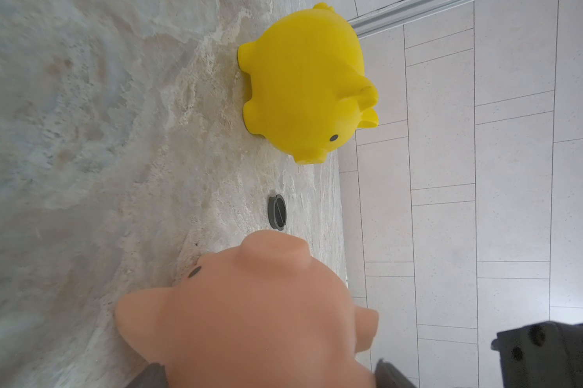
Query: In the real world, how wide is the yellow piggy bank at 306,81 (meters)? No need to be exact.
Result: For the yellow piggy bank at 306,81, the width is 0.11 m.
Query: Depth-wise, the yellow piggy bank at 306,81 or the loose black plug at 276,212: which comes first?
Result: Out of the yellow piggy bank at 306,81 and the loose black plug at 276,212, closest to the camera is the yellow piggy bank.
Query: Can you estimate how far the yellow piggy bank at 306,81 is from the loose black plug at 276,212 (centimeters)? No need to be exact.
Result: Between the loose black plug at 276,212 and the yellow piggy bank at 306,81, the distance is 12 cm.
